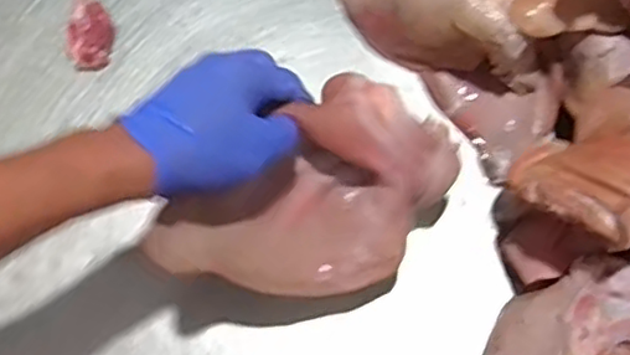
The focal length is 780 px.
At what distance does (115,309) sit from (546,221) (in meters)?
0.33

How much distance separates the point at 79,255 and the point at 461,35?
341 mm

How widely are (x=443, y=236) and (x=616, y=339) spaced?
0.16m

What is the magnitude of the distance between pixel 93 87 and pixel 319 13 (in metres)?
0.20

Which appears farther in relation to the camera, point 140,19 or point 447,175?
point 140,19

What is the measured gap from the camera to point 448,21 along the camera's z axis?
58.7 centimetres

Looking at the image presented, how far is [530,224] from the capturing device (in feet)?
1.86

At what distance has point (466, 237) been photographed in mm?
608

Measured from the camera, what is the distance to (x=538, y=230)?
562 mm

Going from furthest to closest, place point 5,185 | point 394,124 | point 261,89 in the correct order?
point 394,124
point 261,89
point 5,185

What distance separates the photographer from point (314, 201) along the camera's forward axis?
1.797 feet

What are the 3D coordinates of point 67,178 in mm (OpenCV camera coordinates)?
(-127, 0, 398)

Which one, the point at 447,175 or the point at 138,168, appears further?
the point at 447,175

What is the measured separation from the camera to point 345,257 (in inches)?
21.63

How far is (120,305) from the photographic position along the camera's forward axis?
1.959ft

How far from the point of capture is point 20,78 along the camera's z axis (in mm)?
654

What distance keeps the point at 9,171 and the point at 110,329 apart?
0.23 meters

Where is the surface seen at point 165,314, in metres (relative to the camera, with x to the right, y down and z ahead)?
(-0.113, 0.104, 0.590)

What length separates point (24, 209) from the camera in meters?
0.39

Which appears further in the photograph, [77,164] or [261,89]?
[261,89]

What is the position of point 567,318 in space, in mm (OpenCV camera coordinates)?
(165, 92, 510)

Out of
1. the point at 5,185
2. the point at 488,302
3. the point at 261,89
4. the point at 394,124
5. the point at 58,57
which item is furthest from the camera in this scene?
the point at 58,57

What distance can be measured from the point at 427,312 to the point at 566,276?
10.9 centimetres
